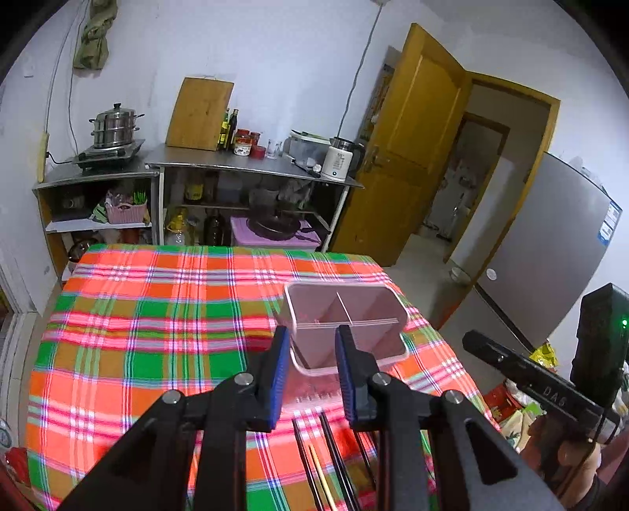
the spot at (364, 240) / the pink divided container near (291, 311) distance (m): 1.64
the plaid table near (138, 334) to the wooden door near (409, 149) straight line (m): 1.73
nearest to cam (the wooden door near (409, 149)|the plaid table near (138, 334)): plaid table
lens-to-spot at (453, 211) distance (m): 3.48
